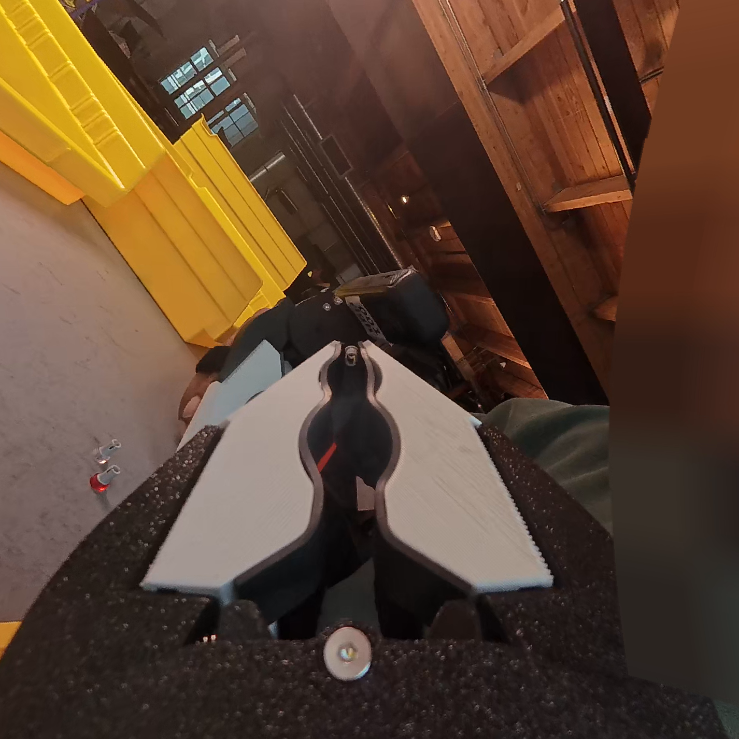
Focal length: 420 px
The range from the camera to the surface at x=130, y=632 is fifty-five millimetres.
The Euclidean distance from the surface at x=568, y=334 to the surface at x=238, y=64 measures four thousand six hundred sixty-seven millimetres.
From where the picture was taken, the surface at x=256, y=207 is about seven hundred twenty-six millimetres away.
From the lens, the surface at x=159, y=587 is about sixty-one millimetres away.
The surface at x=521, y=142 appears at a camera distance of four thousand twenty-two millimetres.
